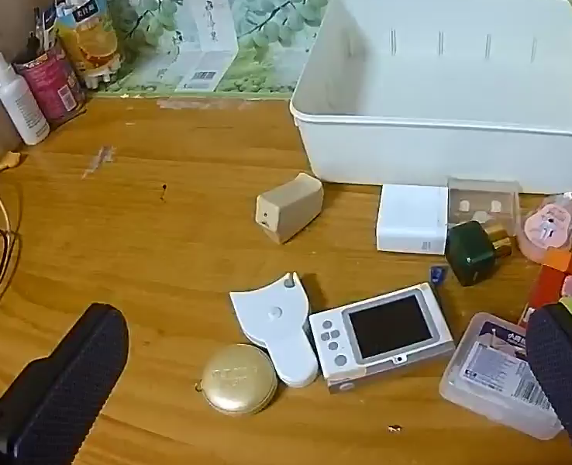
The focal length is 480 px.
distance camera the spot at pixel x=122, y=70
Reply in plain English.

The spot at pixel x=122, y=70 sits 66.5 cm from the camera.

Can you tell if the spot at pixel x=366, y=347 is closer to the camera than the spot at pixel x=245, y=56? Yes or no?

yes

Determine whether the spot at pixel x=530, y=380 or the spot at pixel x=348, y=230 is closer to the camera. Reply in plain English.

Comparing the spot at pixel x=530, y=380 and the spot at pixel x=348, y=230, the smaller distance from the camera belongs to the spot at pixel x=530, y=380.

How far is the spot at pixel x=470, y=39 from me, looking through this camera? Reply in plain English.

The estimated depth of the spot at pixel x=470, y=39 from the camera is 52.0 cm.

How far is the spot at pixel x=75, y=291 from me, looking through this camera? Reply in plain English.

The image puts the spot at pixel x=75, y=291 at a depth of 42.1 cm.

